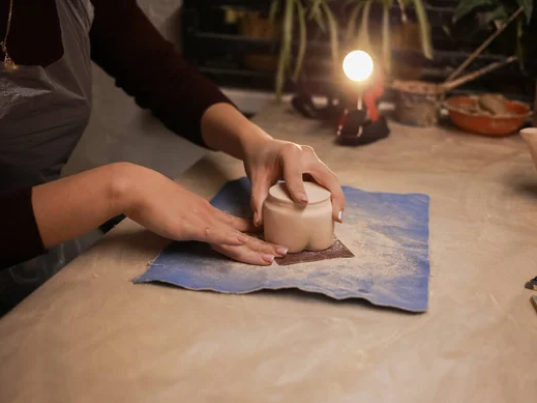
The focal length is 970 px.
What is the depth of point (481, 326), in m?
1.032
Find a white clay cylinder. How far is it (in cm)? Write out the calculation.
Location: (299, 219)
Edges: (263, 209), (333, 228)
Size in the image = sqrt((333 - 263)^2 + (228 - 209)^2) = 73 px
Real size: about 8.6 cm
Distance from the camera = focal length * real size / size in the image = 970 * 8.6 / 73 = 114.3 cm
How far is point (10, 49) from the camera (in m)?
1.263
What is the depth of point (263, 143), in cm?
131.3
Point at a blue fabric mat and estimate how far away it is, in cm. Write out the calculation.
Location: (342, 278)
Edges: (136, 280), (427, 249)
Size in the image = sqrt((427 - 136)^2 + (280 - 249)^2) = 293 px
Real size: about 34.2 cm
Distance from the camera = focal length * real size / size in the image = 970 * 34.2 / 293 = 113.2 cm
